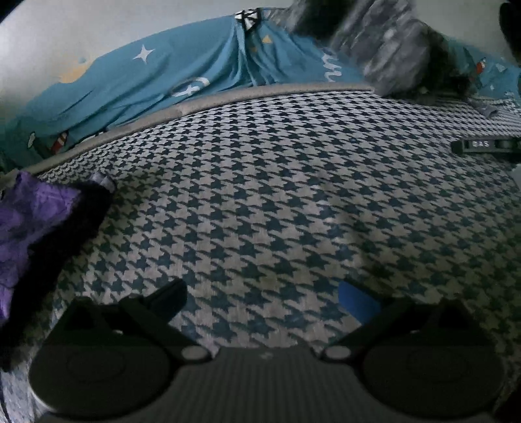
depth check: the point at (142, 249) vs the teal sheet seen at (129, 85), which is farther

teal sheet seen at (129, 85)

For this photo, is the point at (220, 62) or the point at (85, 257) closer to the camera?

point at (85, 257)

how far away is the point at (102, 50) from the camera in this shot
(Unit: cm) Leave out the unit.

34.9

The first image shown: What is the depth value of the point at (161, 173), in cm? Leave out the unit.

28.0

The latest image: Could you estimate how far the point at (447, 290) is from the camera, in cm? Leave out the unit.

14.4

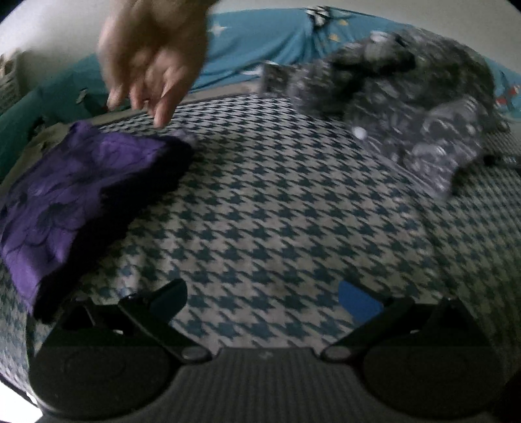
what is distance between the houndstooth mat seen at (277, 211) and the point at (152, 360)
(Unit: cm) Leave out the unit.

19.1

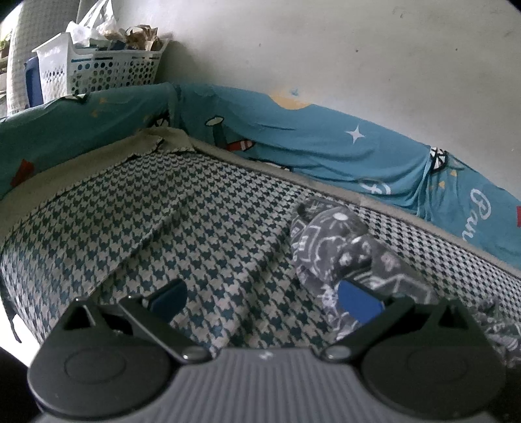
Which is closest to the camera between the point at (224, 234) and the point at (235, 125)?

point at (224, 234)

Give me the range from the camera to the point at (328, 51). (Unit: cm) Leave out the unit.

48.9

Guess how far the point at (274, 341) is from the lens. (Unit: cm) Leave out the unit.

22.4

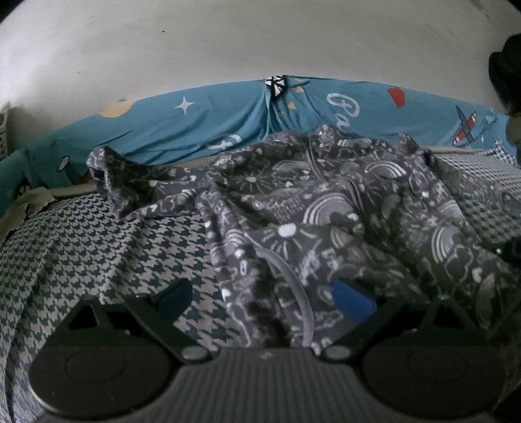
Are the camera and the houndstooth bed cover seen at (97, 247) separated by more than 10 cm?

yes

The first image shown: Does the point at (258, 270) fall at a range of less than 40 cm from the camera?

yes

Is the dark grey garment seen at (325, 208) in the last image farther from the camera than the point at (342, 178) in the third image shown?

no

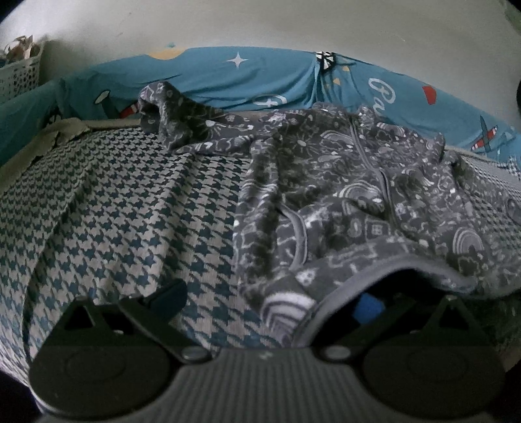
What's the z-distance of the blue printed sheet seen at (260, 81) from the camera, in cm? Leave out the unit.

47.7

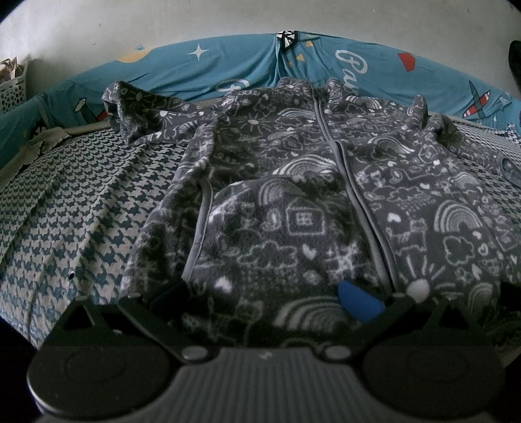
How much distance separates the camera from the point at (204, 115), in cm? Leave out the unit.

34.8

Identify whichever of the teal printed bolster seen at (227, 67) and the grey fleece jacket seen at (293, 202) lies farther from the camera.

teal printed bolster

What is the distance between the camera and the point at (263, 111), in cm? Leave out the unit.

37.0

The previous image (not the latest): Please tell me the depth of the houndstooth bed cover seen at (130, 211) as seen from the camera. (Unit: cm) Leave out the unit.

25.5

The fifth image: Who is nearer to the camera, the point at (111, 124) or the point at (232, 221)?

point at (232, 221)

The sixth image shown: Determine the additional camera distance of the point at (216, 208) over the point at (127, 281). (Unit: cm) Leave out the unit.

3.9

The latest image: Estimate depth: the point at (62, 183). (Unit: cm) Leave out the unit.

28.4

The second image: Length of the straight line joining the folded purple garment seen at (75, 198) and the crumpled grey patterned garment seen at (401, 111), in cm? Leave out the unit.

36.9

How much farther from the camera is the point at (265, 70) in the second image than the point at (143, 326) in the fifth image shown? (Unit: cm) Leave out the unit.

31.6

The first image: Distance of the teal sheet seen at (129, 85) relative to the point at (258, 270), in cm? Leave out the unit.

43.6

